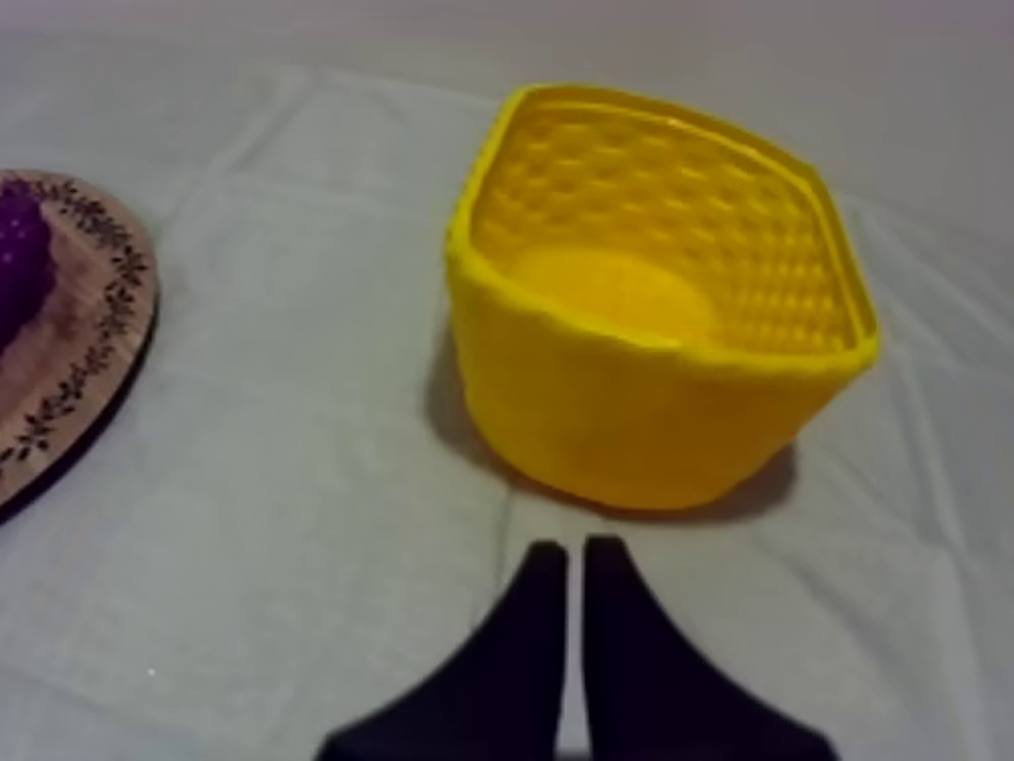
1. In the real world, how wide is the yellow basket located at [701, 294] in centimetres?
16 cm.
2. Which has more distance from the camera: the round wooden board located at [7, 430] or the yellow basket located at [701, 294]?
The yellow basket.
